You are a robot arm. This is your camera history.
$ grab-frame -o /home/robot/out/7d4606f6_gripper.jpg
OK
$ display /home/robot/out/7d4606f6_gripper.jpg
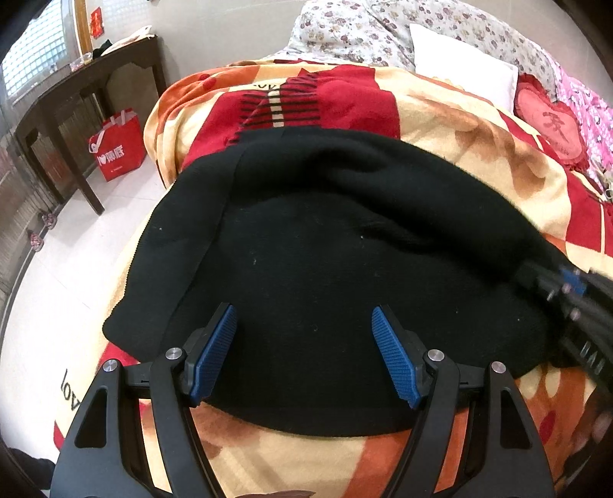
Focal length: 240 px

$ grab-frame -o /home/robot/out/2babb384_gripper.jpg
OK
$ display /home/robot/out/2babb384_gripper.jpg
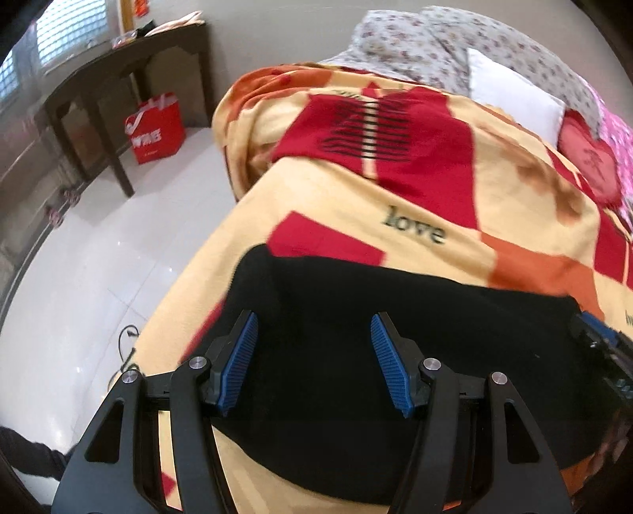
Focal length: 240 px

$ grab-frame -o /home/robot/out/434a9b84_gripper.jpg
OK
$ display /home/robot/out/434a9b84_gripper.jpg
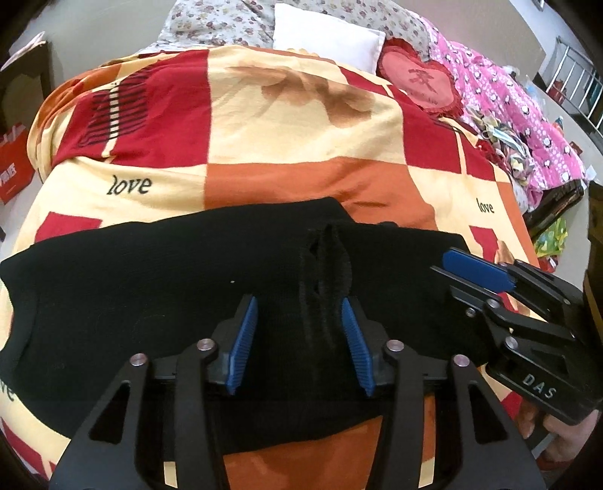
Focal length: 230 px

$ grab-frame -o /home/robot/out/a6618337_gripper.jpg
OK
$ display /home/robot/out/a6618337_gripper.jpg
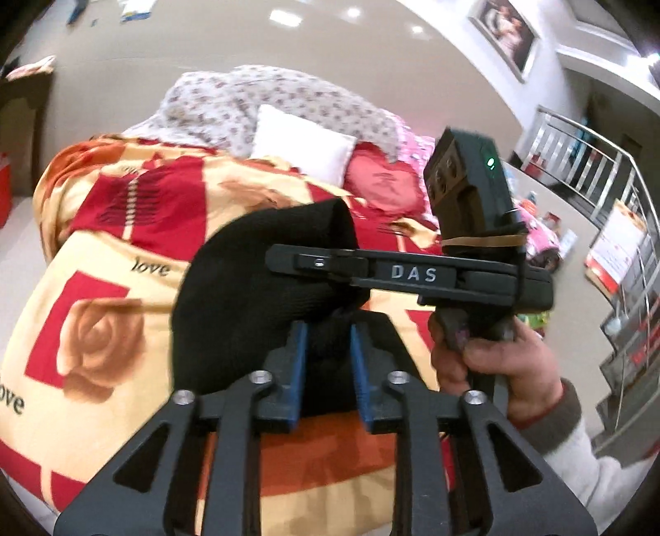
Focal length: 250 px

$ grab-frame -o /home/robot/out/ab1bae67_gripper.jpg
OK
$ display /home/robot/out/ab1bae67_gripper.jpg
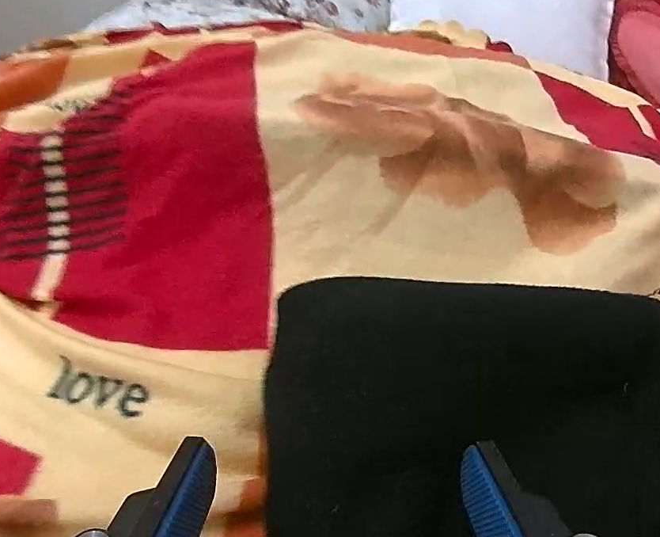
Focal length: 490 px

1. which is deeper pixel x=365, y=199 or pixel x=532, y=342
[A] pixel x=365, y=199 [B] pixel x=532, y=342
A
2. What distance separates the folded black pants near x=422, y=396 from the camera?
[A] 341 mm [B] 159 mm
B
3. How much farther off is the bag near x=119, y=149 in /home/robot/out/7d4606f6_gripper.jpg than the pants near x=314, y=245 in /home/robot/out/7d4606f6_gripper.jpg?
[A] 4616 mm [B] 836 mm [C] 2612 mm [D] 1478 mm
B
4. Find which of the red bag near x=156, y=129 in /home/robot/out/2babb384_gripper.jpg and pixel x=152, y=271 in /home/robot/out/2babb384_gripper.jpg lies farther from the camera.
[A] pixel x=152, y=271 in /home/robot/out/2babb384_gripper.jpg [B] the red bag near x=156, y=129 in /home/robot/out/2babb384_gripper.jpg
B
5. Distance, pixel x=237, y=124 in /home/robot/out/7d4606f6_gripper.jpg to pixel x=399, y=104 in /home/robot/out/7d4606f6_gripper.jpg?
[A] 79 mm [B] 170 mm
B
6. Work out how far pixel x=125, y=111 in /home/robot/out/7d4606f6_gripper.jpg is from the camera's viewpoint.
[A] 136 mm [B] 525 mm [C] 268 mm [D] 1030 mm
D
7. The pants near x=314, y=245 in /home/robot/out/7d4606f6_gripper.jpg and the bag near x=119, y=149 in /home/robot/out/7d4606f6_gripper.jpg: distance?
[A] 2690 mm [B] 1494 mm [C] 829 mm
B
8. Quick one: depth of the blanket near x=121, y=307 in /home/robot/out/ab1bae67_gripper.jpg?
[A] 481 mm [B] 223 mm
B
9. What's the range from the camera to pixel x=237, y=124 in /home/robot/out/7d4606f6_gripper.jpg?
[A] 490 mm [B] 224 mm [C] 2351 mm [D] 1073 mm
B
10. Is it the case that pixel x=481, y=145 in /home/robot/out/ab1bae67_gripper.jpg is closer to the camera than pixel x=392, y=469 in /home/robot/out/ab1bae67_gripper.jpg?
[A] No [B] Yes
A
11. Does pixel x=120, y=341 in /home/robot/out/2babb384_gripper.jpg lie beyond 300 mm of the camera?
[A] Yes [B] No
A
